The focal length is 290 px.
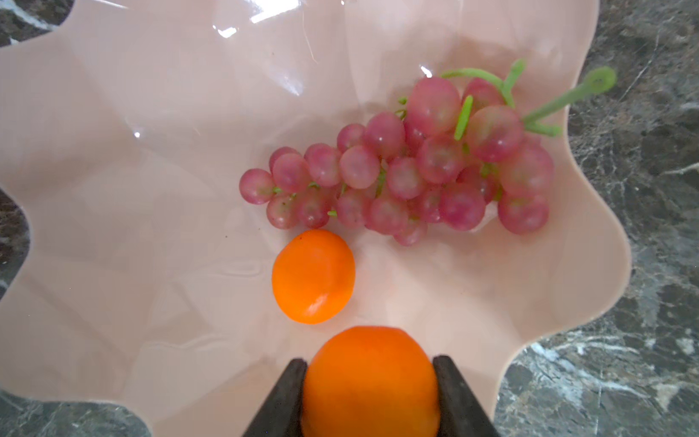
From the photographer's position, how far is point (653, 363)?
0.15 m

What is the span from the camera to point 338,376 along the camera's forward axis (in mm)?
80

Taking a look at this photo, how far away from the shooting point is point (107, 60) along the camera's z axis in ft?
0.46

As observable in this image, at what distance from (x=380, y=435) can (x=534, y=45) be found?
132 millimetres

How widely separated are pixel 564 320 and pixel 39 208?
0.22 m

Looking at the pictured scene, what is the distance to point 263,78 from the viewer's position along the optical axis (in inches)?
6.25

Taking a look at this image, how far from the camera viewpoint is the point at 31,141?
131 mm

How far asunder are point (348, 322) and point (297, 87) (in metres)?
0.12

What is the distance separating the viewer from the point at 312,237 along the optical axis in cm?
14.4

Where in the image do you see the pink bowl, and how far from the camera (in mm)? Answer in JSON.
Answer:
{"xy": [139, 178], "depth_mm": 155}

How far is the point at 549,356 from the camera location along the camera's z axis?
163 millimetres

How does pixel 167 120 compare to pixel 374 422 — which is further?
pixel 167 120

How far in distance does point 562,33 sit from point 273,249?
162 millimetres

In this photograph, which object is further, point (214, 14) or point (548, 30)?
point (214, 14)

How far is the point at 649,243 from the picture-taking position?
5.97 inches

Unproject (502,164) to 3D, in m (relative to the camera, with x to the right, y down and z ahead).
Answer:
(0.055, -0.018, 0.098)

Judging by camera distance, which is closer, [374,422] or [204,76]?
[374,422]

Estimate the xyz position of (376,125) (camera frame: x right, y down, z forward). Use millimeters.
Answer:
(12, -38, 124)
